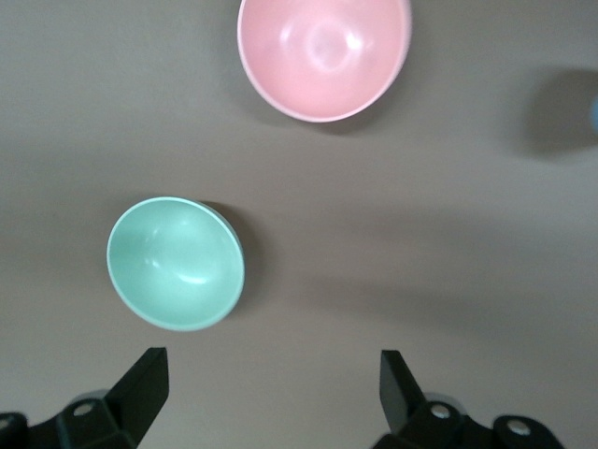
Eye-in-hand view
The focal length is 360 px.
Distance of pixel (405, 27) from camera < 5 inches? True or false?

false

Estimate depth: pixel (115, 390). Reply in plain English.

The camera is 4.6 inches from pixel (115, 390).

Camera distance of pixel (252, 218)? Reply in plain English.

That's 15.2 inches.

Who's closer to the camera, pixel (92, 152) or pixel (141, 427)? Reply in plain English.

That's pixel (141, 427).

Is distance camera to pixel (240, 235) smaller than 7.4 inches? True or false?

false

Is the separation between pixel (382, 167) and the camera under 21 inches? True or false?

true

